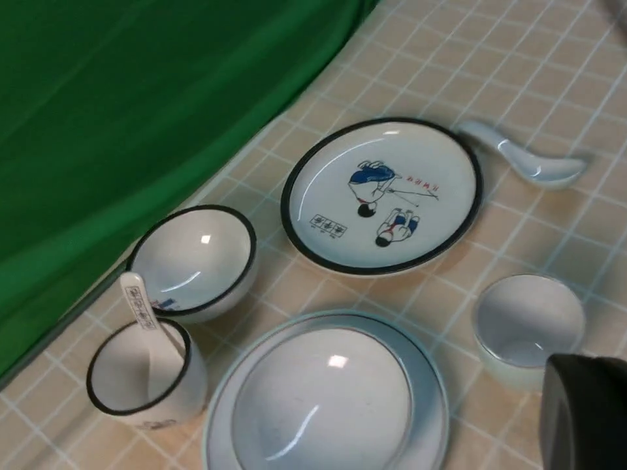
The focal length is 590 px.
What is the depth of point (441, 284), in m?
0.500
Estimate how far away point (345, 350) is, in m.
0.434
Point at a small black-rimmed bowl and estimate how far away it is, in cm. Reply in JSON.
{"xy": [192, 262], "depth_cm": 52.8}
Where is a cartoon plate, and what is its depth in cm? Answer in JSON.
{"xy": [382, 196], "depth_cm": 56.3}
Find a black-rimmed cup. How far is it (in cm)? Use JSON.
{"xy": [183, 401], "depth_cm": 41.4}
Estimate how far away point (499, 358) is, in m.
0.385
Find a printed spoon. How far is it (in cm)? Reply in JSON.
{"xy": [138, 304], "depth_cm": 41.9}
